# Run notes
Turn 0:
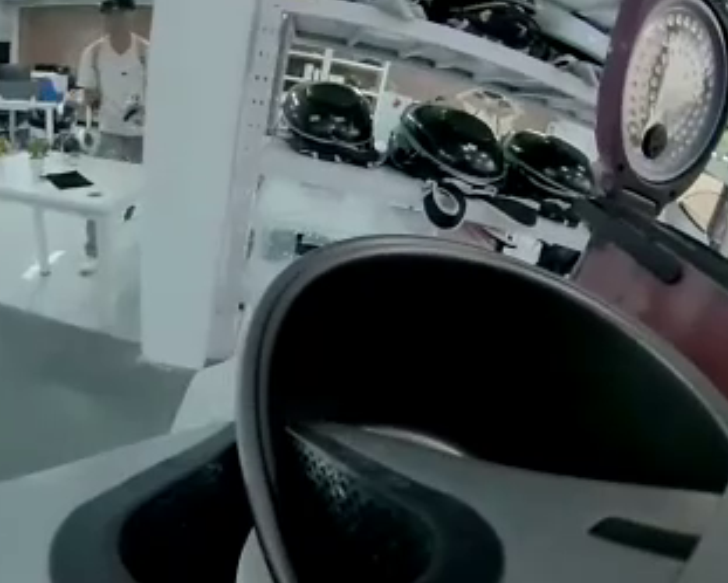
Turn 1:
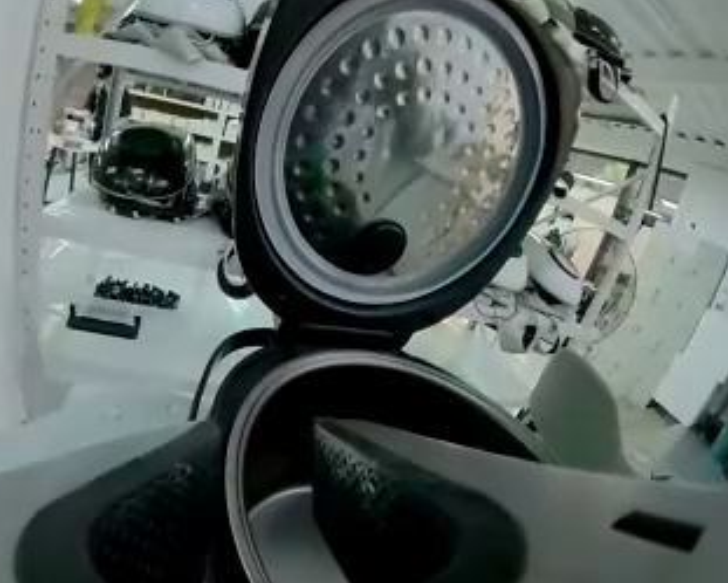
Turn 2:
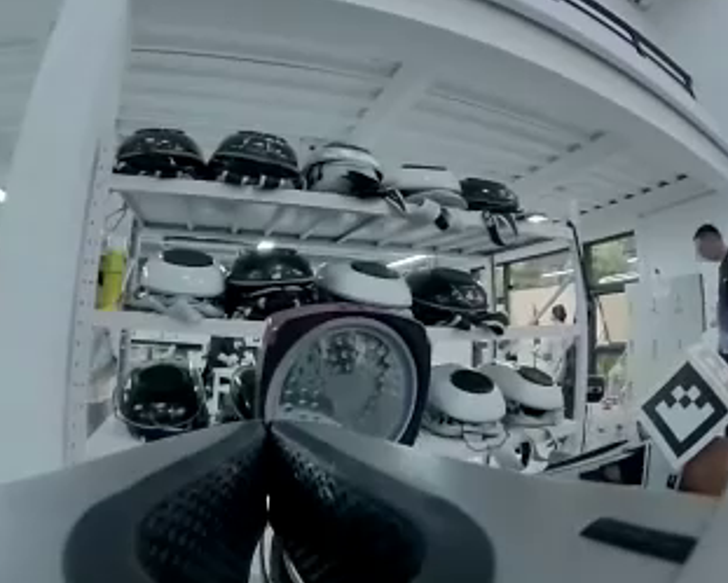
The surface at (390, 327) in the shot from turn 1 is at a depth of 31.6cm.
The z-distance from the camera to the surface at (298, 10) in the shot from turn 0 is 69.2cm.
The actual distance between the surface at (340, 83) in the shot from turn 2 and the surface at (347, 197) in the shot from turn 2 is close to 129.9cm.
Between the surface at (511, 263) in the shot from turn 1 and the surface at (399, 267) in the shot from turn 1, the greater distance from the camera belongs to the surface at (511, 263) in the shot from turn 1.
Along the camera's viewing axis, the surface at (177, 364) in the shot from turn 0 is 109.7cm out.
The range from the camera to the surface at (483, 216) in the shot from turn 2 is 138.1cm.
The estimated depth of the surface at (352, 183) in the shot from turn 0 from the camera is 97.8cm.
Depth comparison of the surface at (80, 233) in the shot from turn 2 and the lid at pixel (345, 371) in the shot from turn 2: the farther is the surface at (80, 233) in the shot from turn 2.
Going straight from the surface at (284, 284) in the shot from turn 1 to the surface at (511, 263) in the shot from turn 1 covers 112.6cm.
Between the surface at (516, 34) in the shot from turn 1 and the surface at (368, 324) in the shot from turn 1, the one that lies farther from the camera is the surface at (368, 324) in the shot from turn 1.
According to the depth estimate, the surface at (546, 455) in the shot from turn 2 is 138.5cm from the camera.
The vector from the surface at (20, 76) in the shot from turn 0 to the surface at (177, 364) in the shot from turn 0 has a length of 484.3cm.
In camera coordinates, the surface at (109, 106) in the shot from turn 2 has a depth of 88.0cm.
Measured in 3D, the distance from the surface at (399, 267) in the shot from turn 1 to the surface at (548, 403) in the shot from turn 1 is 100.0cm.
